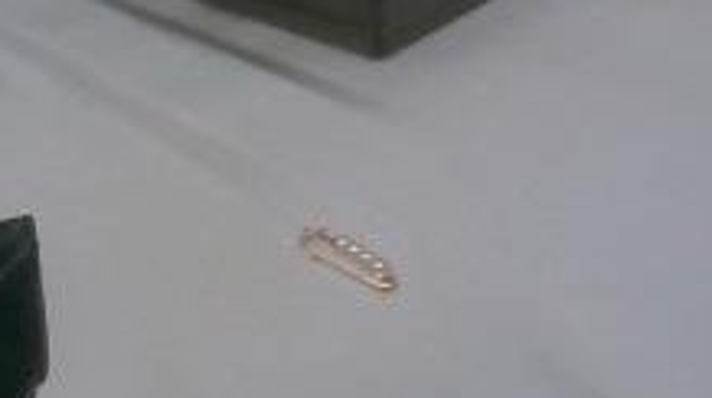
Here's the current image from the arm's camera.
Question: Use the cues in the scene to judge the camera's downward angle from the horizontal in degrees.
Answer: 37

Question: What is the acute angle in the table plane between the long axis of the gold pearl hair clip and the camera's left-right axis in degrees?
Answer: 41

